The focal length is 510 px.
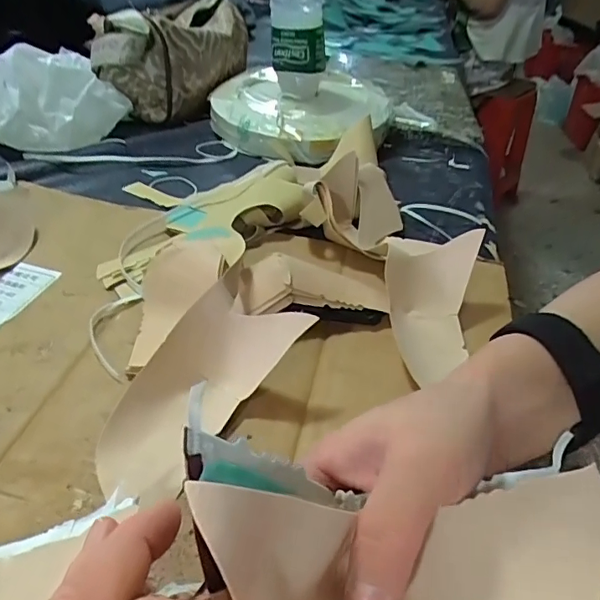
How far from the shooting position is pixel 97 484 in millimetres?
277

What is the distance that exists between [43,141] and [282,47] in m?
0.304

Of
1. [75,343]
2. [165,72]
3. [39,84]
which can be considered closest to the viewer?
[75,343]

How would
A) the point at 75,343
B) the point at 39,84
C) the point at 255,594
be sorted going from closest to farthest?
1. the point at 255,594
2. the point at 75,343
3. the point at 39,84

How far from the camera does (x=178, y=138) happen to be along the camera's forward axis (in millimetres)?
618

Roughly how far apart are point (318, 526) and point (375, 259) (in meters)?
0.314

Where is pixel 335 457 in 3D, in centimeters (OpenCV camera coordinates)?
(1.3, 5.9, 19.0)

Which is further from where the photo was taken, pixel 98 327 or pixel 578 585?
pixel 98 327

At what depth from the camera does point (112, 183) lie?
21.02 inches

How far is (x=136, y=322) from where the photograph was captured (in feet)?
1.232

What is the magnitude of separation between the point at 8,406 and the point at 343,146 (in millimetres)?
425

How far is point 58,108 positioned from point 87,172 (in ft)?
0.278

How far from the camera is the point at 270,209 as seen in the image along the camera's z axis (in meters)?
0.470

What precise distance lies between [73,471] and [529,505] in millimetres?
234

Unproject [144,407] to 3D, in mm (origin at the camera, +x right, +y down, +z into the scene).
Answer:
(-97, 67, 315)

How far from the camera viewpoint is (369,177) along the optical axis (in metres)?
0.506

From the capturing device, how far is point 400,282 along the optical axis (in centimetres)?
39.3

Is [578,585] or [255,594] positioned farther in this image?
[578,585]

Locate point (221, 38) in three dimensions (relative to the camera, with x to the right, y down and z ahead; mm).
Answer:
(-107, -359, 694)

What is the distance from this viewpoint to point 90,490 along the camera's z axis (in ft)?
0.904

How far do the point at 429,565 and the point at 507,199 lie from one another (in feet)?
6.910

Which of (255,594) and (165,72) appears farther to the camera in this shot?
(165,72)

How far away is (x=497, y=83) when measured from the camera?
181.8 cm
